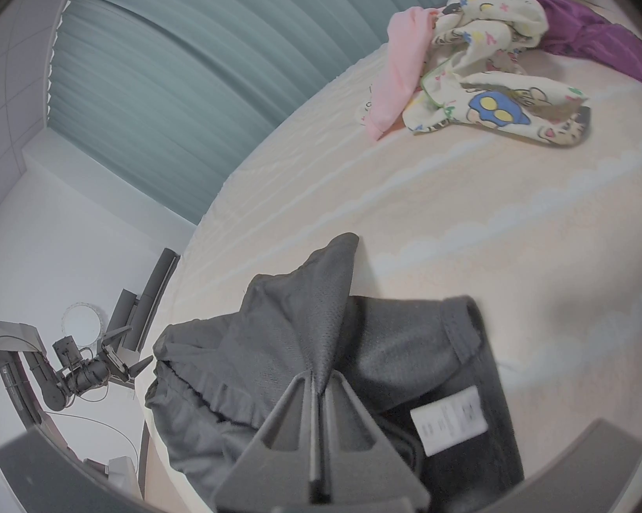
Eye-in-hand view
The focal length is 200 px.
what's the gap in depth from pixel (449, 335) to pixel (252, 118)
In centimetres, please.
122 cm
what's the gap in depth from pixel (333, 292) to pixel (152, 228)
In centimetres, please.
178 cm
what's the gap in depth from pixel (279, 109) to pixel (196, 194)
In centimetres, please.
67 cm
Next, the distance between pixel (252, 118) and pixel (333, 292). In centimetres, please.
166 cm
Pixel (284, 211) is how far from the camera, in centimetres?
29 cm
